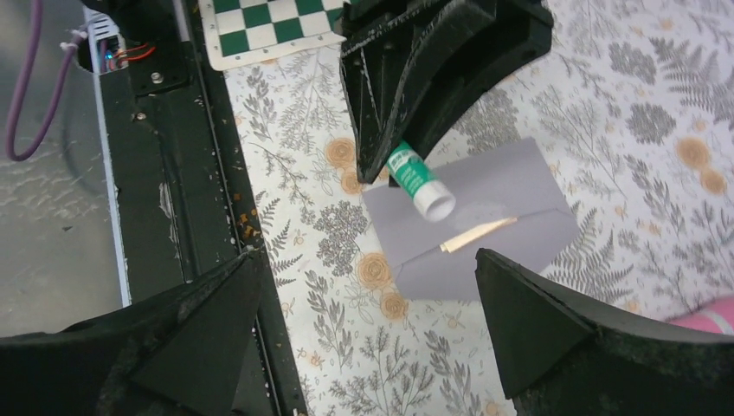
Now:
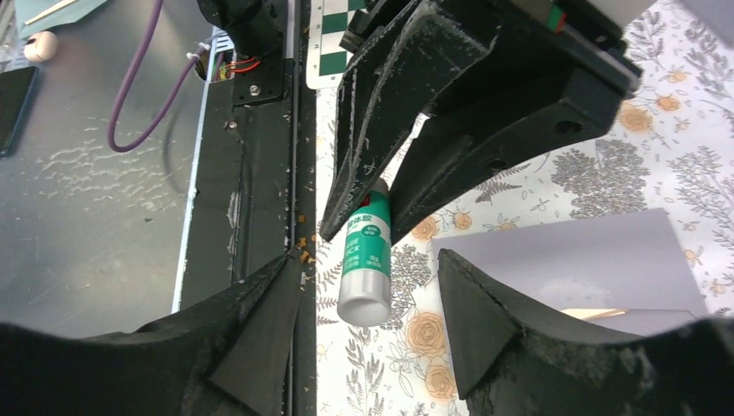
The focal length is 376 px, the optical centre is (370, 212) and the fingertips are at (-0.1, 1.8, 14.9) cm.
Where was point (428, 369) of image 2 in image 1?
[381, 298]
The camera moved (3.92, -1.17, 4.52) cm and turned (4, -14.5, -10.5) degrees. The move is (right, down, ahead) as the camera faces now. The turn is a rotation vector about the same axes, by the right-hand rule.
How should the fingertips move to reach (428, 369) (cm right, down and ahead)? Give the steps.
In image 1: (381, 298)
Lens distortion: small
Corrected for the turn = (381, 298) rotated by (-4, 14.5, 10.5) degrees = (460, 339)
Parallax in x = 460 - 428 = 32 px
Pixels from centre = 460 - 370 = 90 px
Depth = (focal length * move right - pixels from centre * move ahead) / parallax = (376 * 3.92 - 90 * 4.52) / 32 = (1473.92 - 406.8) / 32 = 1067.12 / 32 = 33.3 cm
Right of the camera = (x - centre x) * depth / focal length = (428 - 370) * 33.3 / 376 = 5.1 cm
Down from the camera = (y - centre y) * depth / focal length = (369 - 212) * 33.3 / 376 = 13.9 cm
From the fingertips = (right, down, depth) - fingertips = (5.1, 13.9, 33.3) - (-0.1, 1.8, 14.9) = (5.2, 12.1, 18.4) cm
Would closing now pinch that exact spot? no
